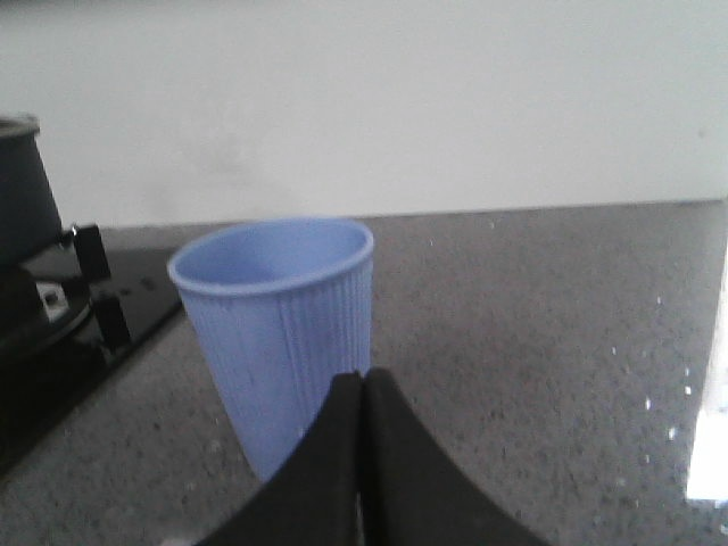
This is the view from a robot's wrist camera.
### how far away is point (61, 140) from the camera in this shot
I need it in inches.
24.7 inches.

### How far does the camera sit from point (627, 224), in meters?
0.500 meters.

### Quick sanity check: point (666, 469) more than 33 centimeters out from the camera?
No.

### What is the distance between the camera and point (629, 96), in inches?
20.4 inches.

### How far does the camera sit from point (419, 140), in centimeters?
56.7 centimeters.

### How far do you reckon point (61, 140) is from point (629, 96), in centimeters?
59.4 centimeters.

